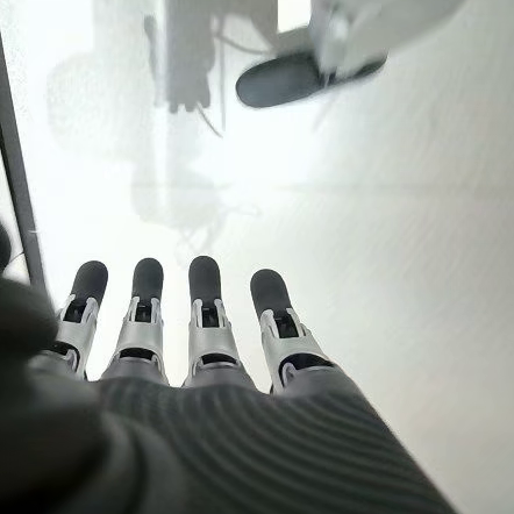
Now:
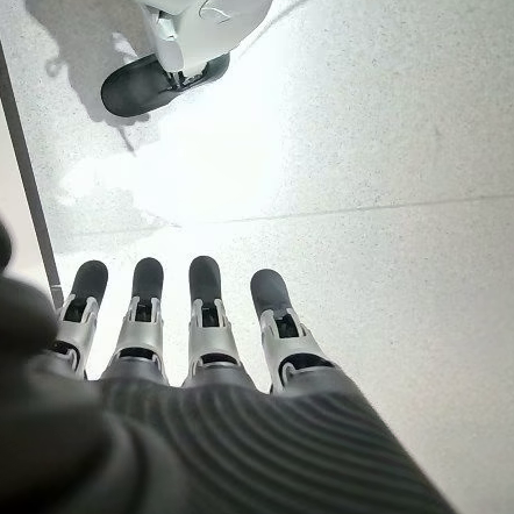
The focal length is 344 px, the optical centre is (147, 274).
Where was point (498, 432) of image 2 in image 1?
[481, 454]
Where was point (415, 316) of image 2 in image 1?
[395, 315]
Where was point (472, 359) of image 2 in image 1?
[457, 370]
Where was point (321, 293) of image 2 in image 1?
[296, 279]
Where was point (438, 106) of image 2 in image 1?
[434, 90]
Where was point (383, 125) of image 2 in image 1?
[372, 105]
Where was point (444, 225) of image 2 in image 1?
[434, 220]
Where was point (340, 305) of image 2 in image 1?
[314, 293]
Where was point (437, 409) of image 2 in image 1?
[414, 419]
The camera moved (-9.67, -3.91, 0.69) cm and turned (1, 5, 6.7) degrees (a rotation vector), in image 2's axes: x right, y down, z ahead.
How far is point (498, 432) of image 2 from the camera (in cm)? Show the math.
Same point in image 1: (481, 454)
Lens distortion: too large to triangulate
Depth ≈ 67.9 cm
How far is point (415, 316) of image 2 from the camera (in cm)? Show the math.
Same point in image 1: (395, 315)
Lens distortion: small
Without the rotation = (395, 315) rotated by (-1, -5, -6.7) degrees = (356, 293)
Shift in x = 356 − 415 = -59 px
Pixels from centre = 356 − 147 = 209 px
Depth = (focal length × move right − pixels from centre × move ahead) ÷ shift = (344 × (-9.67) − 209 × 0.69) ÷ (-59) = (-3326.48 − 144.21) ÷ (-59) = -3470.69 ÷ (-59) = 58.8 cm
